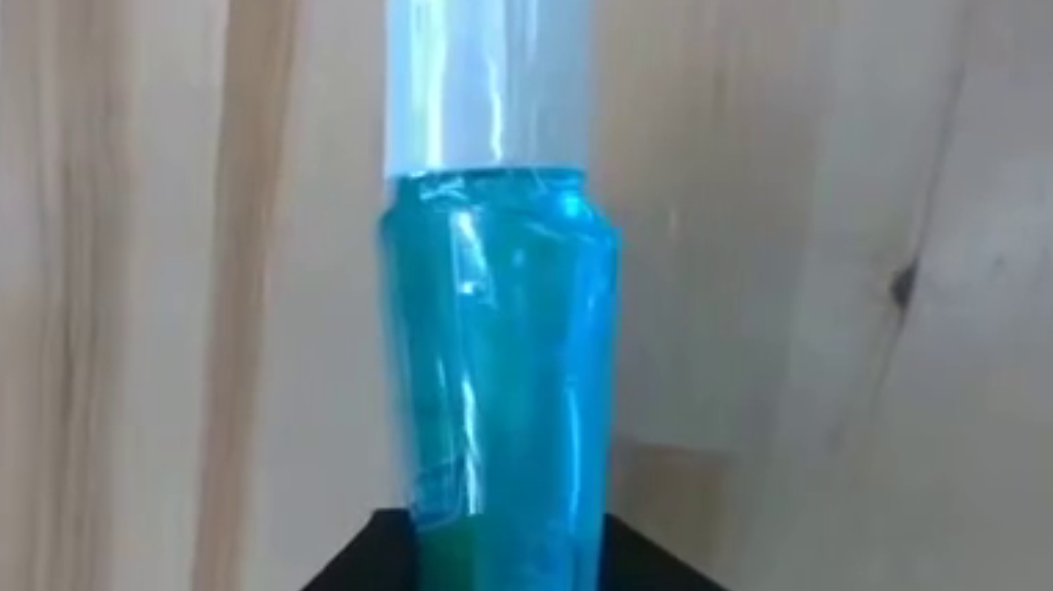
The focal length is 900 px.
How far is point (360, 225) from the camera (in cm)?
13.2
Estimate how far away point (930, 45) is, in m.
0.109
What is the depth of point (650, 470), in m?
0.123
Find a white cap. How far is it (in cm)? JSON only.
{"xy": [487, 73], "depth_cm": 9.0}
